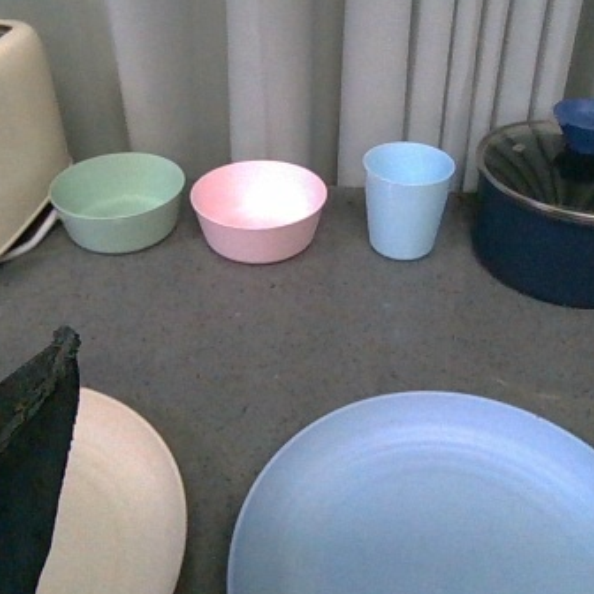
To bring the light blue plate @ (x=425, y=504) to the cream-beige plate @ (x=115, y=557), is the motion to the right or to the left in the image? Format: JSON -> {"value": "left"}
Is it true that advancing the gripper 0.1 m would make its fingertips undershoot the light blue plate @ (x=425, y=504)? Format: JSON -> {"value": true}
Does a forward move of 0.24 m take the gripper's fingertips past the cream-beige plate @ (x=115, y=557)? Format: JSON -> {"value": true}
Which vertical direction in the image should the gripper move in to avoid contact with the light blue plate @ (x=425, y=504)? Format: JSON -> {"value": "up"}
